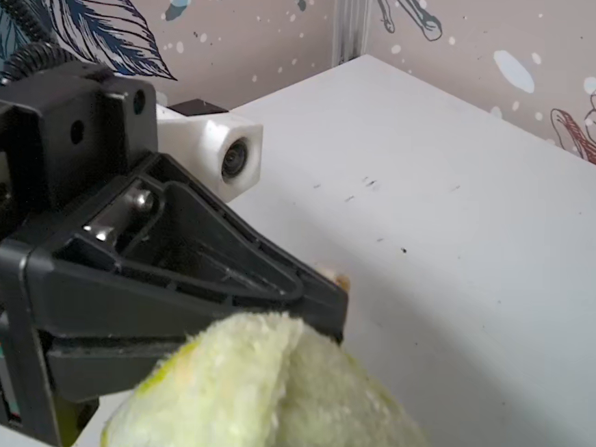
In camera coordinates, the fluffy yellow cloth at (256,411) has a depth of 7.8 cm.
Of the spot at (469,74) and the spot at (126,371), the one in front from the camera's view is the spot at (126,371).
The range from the camera to the spot at (326,80) is 71.0 cm.
The camera depth at the spot at (371,211) is 51.0 cm.
